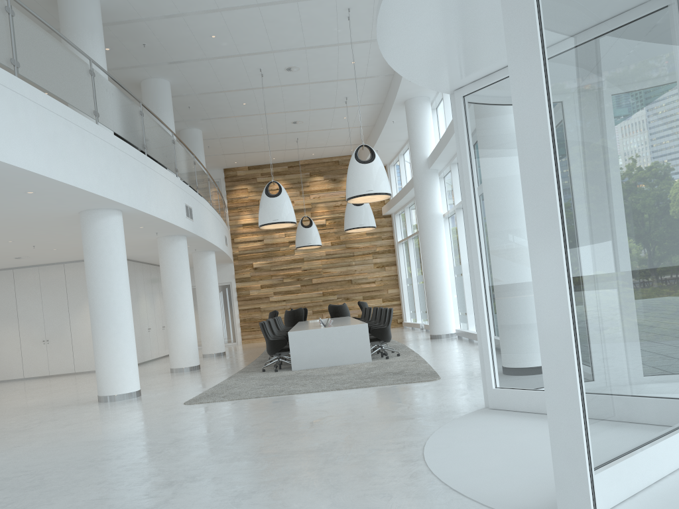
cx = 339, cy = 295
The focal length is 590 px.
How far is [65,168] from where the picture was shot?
762cm

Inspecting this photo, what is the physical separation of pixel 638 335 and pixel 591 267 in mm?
347

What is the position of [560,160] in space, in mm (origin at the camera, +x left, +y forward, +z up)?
(-1002, 2665, 613)

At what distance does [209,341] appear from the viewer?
17.1 meters

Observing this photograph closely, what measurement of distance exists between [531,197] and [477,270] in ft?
9.73

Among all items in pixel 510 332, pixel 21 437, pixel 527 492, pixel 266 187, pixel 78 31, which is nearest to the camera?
pixel 527 492

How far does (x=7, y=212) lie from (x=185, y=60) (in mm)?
5521

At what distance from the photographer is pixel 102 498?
4.14 meters

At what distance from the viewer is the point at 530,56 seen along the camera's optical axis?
2711 millimetres

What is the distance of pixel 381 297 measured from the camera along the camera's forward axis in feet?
73.1

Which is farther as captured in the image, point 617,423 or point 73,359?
point 73,359

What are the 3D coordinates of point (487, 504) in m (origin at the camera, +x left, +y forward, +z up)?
(-0.81, 3.21, -1.14)

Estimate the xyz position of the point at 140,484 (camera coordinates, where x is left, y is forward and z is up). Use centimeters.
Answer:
(148, 439, -141)

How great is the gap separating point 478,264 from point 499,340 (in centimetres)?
76

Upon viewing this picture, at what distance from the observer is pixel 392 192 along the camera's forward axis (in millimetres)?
22015

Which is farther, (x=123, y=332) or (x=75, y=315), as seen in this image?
(x=75, y=315)

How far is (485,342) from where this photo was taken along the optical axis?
568 cm

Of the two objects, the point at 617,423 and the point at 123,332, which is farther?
the point at 123,332

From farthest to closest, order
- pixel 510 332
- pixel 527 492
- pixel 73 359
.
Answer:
1. pixel 73 359
2. pixel 510 332
3. pixel 527 492

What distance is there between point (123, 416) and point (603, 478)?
258 inches

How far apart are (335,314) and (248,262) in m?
5.76

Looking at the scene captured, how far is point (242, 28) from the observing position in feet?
37.5

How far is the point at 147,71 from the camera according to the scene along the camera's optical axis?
509 inches
